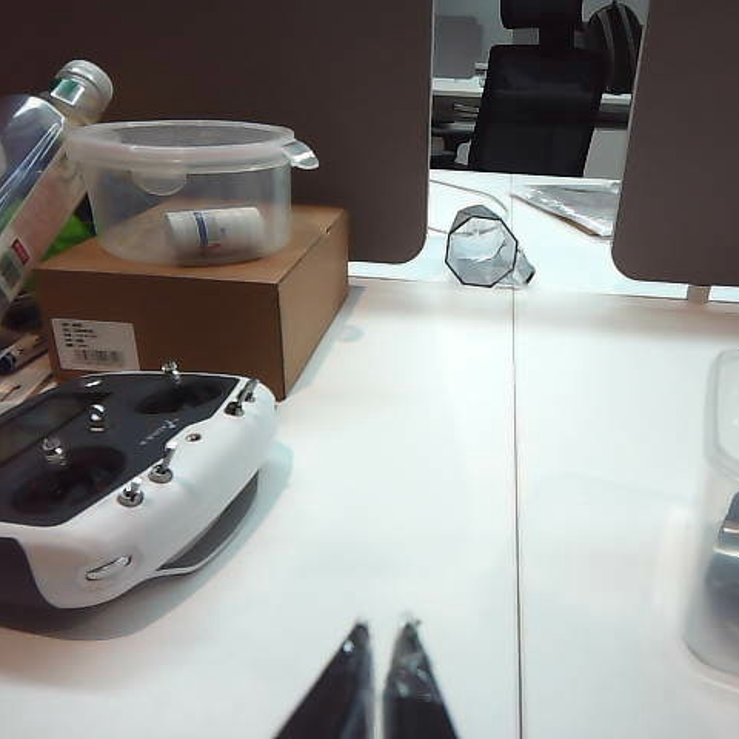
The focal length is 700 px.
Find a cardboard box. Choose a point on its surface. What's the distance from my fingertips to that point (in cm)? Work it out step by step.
Where the fingertips would meet: pixel (386, 651), depth ≈ 9.5 cm
Cardboard box: pixel (254, 319), depth ≈ 47.8 cm
Forward = object depth - fingertip depth = 47.8 - 9.5 = 38.3 cm
Right of the fingertips ≈ -12.7 cm
Down from the fingertips ≈ -7.3 cm
Straight-line distance = √(forward² + right² + down²) = √(38.3² + (-12.7)² + (-7.3)²) = 41.0 cm
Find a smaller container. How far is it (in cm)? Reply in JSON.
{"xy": [193, 193], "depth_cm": 47.1}
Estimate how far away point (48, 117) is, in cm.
50.0
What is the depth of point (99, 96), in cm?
56.9
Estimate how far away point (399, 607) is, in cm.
33.3
